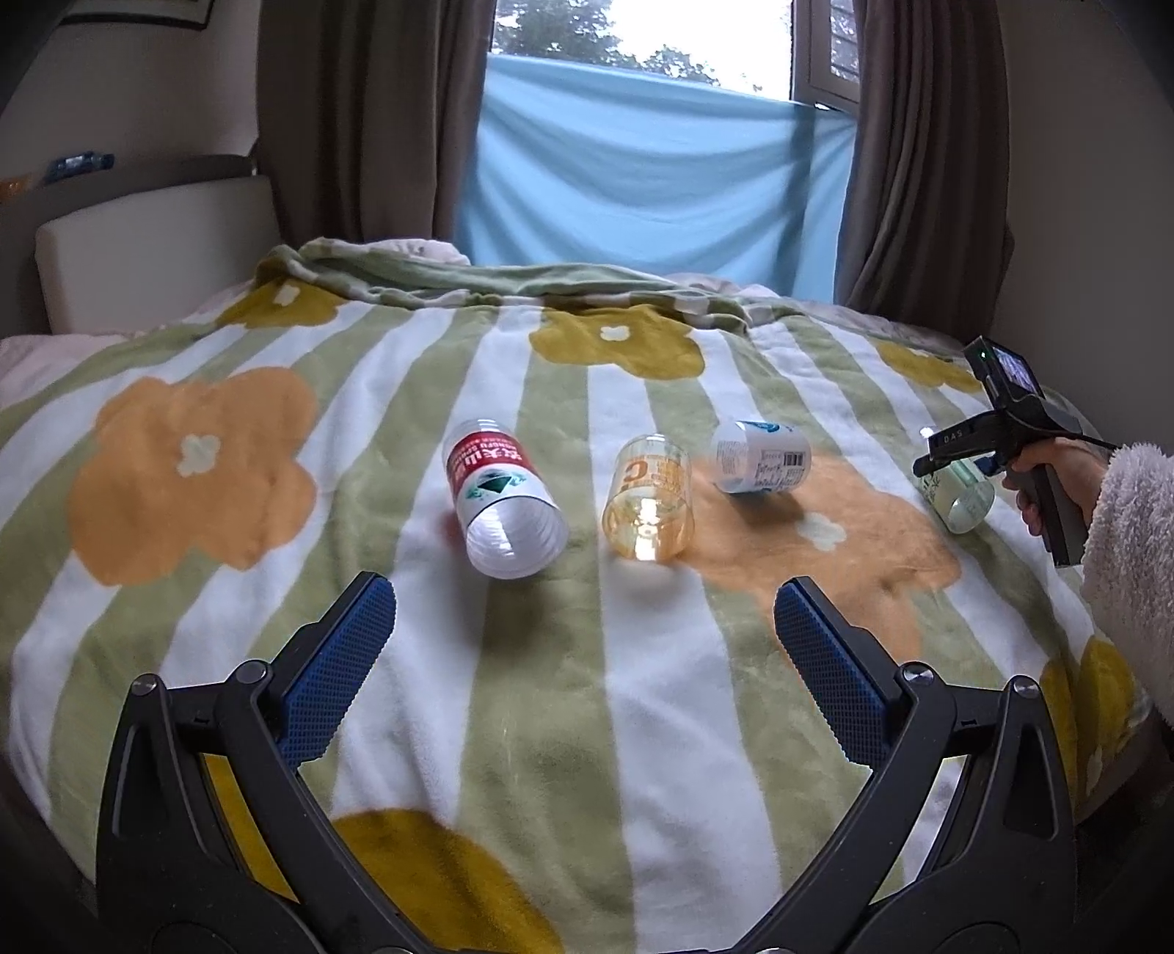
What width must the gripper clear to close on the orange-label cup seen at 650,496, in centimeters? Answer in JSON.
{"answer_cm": 5.7}
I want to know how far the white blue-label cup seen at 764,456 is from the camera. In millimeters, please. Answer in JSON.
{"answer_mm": 344}
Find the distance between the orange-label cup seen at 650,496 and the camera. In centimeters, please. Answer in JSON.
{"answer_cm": 29.1}
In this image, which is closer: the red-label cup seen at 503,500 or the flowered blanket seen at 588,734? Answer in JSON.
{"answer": "flowered blanket"}
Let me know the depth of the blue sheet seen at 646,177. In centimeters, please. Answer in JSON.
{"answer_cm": 103.2}
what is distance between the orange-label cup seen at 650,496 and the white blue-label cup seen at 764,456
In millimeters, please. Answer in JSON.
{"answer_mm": 116}
